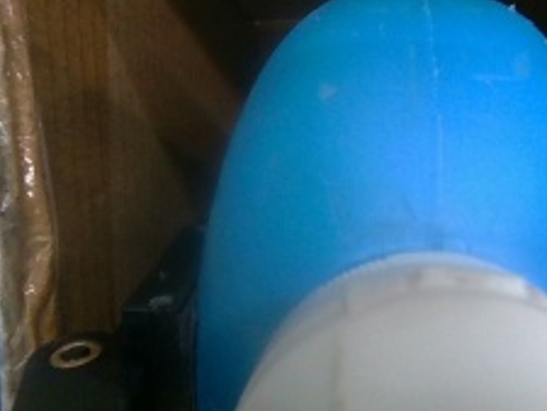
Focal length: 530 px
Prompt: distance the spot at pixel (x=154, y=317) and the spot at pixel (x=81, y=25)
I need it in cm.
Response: Straight-line distance, the spot at pixel (x=154, y=317) to the spot at pixel (x=81, y=25): 4.1 cm.

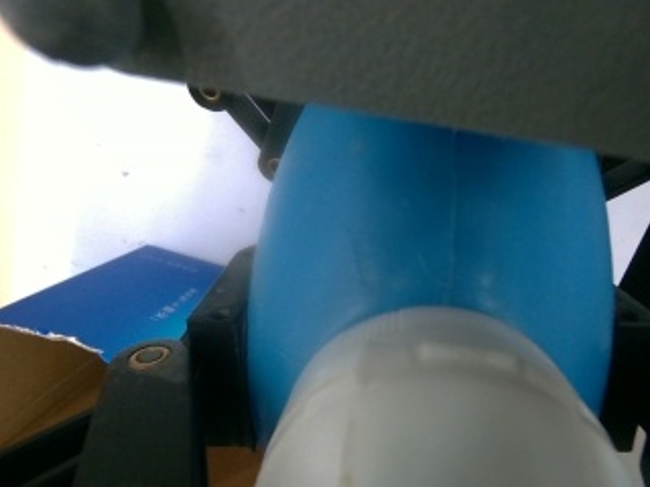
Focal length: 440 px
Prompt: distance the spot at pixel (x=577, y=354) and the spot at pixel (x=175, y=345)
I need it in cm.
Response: Straight-line distance, the spot at pixel (x=577, y=354) to the spot at pixel (x=175, y=345): 6.7 cm.

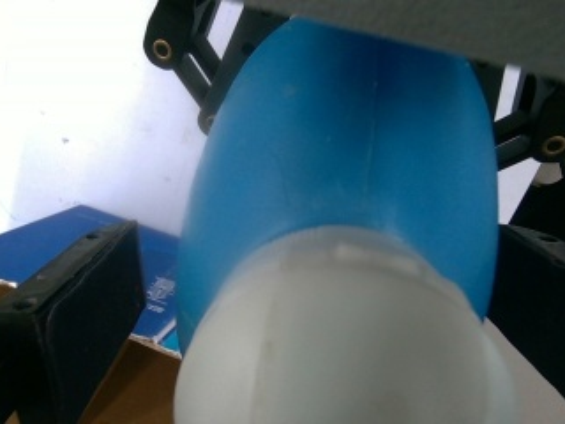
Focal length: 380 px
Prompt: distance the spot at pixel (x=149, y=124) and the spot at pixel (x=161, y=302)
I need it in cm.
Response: Straight-line distance, the spot at pixel (x=149, y=124) to the spot at pixel (x=161, y=302): 17.4 cm.

